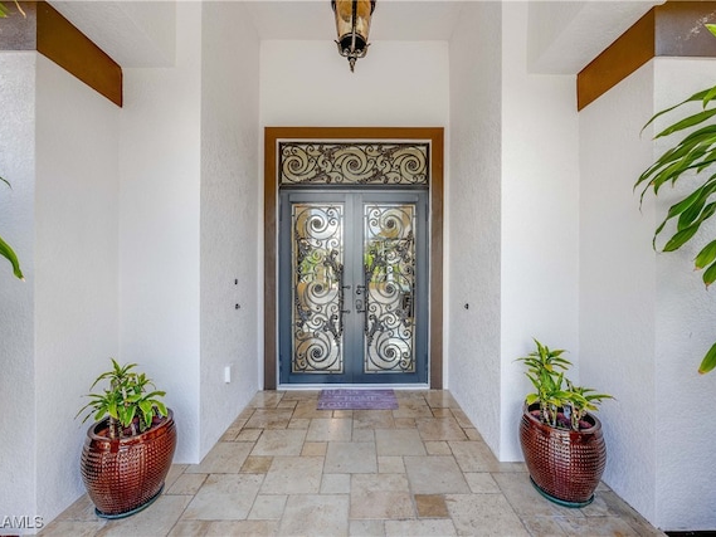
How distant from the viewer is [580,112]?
2522 mm

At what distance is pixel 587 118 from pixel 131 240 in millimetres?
3221

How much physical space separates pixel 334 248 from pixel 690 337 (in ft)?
9.67

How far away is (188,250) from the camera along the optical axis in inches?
97.7

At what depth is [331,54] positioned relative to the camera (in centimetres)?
396

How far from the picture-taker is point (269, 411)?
11.1 ft

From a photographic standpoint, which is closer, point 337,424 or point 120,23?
point 120,23

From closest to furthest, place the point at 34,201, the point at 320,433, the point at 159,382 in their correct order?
the point at 34,201 → the point at 159,382 → the point at 320,433

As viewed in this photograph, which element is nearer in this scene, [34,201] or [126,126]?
[34,201]

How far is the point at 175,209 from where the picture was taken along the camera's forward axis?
248 centimetres

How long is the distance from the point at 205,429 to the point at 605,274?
289 centimetres

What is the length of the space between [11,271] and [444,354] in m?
3.53

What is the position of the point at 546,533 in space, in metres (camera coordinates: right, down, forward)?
(0.97, 1.37, 1.87)

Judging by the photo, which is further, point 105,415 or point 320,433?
point 320,433

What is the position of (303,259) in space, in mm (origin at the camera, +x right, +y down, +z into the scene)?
(-595, -99, 3999)

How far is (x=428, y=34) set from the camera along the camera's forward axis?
151 inches

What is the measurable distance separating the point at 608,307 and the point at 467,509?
4.86 feet

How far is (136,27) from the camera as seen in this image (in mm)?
2087

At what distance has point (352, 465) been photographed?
8.09 ft

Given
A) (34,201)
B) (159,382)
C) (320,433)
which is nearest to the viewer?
(34,201)

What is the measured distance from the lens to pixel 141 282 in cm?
250

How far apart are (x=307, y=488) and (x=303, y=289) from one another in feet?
6.98

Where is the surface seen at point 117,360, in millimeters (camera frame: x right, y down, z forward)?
(-1659, 633, 2513)
